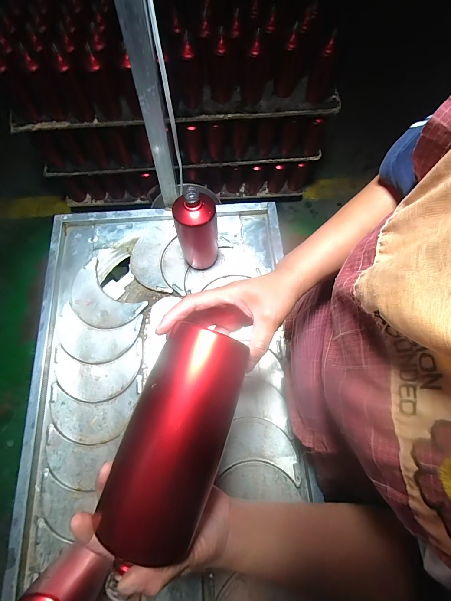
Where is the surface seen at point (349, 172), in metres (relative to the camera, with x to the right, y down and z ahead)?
(0.655, -0.676, 1.510)

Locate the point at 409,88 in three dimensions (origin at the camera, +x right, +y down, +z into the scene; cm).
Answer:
(70.5, -81.2, 109.4)

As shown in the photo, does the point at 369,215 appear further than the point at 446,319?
Yes

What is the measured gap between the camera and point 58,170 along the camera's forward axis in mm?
1218

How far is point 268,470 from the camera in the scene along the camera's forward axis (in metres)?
0.533

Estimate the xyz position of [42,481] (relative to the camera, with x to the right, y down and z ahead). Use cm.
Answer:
(-32.8, 32.6, 51.2)

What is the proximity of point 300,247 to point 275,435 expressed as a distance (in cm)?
39.2

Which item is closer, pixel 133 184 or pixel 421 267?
pixel 421 267

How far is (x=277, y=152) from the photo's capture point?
123.2 centimetres

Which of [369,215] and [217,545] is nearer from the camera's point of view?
[217,545]

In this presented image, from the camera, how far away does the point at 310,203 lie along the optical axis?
1533mm

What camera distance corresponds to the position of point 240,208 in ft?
2.328

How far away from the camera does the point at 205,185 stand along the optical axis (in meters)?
1.384

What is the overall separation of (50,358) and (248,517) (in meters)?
0.500

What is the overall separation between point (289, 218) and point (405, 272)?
1.386 m

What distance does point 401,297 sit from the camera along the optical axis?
18.1cm

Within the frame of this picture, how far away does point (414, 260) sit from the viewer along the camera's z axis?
176 mm

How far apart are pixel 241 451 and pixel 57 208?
154.0 centimetres

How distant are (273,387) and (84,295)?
1.496 ft

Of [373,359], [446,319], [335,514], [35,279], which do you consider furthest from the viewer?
[35,279]

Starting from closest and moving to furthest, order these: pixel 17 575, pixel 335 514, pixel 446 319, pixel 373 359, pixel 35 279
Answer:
pixel 446 319 < pixel 373 359 < pixel 335 514 < pixel 17 575 < pixel 35 279

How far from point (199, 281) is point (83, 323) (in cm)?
26.5

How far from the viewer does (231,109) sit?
43.11 inches
